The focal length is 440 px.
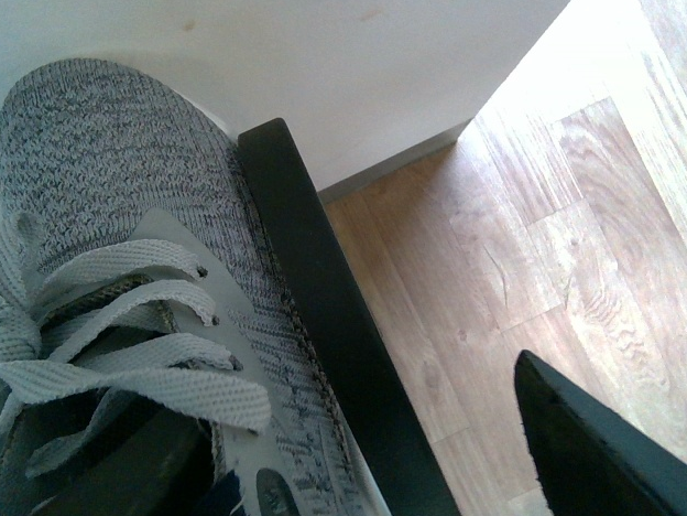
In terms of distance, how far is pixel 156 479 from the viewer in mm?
62

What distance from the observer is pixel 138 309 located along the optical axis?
0.281 ft

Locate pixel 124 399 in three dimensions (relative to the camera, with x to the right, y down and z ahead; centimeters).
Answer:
(-4.0, 2.6, 7.9)

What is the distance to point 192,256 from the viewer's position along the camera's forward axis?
0.337ft

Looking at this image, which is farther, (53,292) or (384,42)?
(384,42)

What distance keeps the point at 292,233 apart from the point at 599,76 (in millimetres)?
739

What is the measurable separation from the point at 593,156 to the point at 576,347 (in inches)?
11.83

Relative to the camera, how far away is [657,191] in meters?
0.680

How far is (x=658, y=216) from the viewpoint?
680mm

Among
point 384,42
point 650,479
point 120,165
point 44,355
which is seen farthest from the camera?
point 384,42

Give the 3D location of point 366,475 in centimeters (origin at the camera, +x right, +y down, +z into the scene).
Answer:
(0.6, 5.6, 11.1)

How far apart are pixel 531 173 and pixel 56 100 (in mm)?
671

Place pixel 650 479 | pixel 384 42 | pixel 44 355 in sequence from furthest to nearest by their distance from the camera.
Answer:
1. pixel 384 42
2. pixel 44 355
3. pixel 650 479

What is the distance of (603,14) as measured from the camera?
0.682 metres

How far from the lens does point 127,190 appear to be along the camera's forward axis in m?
0.118

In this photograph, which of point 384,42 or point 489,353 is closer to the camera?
point 384,42

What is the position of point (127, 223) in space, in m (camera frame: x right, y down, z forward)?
(-0.056, -0.009, 0.112)

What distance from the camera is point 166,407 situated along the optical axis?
7.3 cm

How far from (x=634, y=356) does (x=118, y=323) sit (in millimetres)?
792

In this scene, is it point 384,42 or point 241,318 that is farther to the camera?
point 384,42

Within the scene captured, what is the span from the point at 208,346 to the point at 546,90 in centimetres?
74.2

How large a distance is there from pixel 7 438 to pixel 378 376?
0.261ft

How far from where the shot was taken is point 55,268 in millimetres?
99
